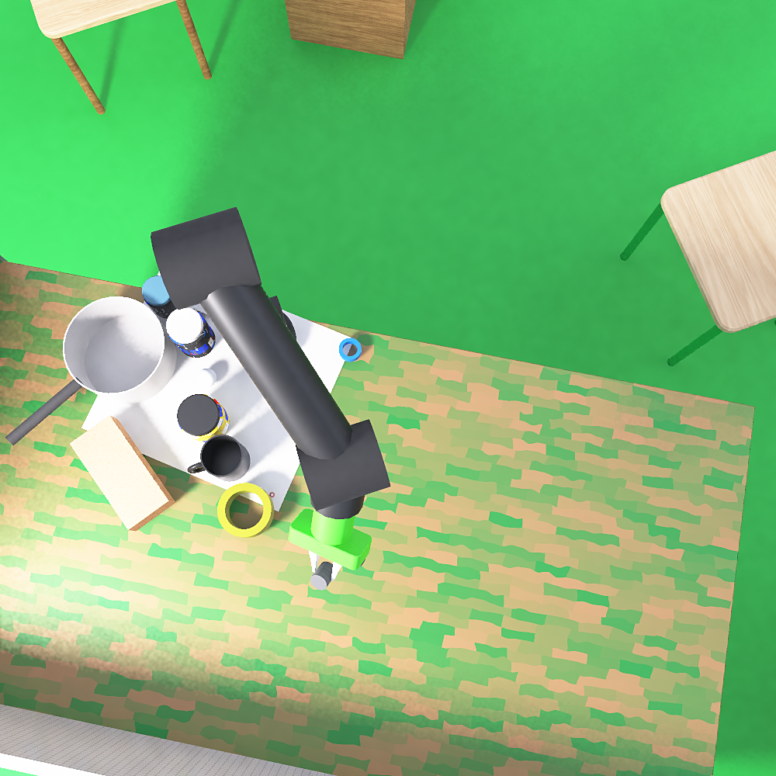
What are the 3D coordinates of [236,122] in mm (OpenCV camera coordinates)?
(-515, -899, 2933)

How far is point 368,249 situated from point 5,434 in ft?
4.59

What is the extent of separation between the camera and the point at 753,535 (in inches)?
104.76

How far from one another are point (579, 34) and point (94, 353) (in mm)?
2099

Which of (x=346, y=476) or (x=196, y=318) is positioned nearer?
(x=346, y=476)

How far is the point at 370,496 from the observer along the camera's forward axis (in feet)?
5.78

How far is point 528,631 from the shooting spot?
170.8 cm

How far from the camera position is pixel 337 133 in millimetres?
2926

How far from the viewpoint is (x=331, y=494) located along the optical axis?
119.5 centimetres

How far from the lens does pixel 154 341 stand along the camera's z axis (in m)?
1.82

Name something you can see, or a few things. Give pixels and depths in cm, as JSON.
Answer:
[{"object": "jar", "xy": [202, 417], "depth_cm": 168.6}]

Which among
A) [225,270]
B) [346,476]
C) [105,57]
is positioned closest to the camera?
[225,270]

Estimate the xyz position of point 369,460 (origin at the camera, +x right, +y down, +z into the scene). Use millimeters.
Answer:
(-25, 100, 1186)

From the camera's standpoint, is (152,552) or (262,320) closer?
(262,320)

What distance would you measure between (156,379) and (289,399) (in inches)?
26.54

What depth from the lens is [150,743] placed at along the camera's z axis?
5.294ft

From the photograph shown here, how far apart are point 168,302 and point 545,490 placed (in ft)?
2.81

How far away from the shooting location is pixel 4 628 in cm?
170.5
